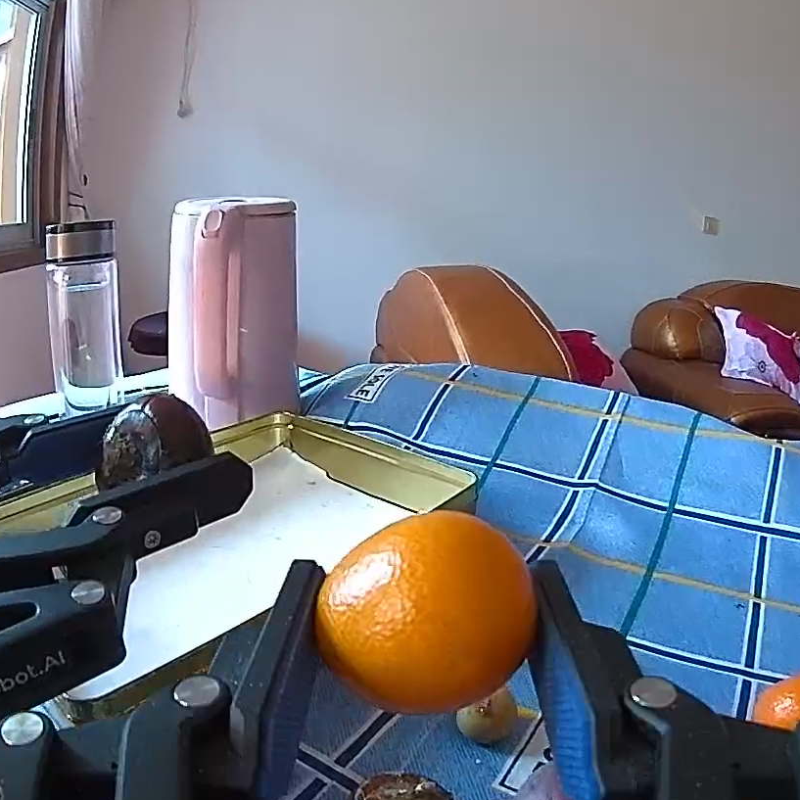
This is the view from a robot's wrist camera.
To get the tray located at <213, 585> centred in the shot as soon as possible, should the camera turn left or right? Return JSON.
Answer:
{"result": "left"}
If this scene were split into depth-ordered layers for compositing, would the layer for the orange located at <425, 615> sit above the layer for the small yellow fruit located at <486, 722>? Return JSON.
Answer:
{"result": "yes"}
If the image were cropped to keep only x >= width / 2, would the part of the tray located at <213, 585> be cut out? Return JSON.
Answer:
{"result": "yes"}
